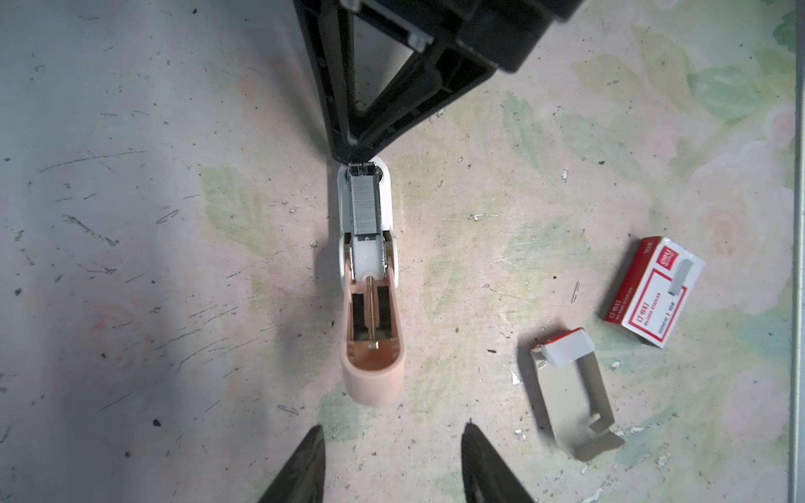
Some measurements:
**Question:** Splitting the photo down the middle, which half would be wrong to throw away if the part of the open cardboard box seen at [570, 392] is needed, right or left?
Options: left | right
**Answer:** right

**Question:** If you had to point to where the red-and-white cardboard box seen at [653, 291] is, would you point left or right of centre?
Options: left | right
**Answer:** right

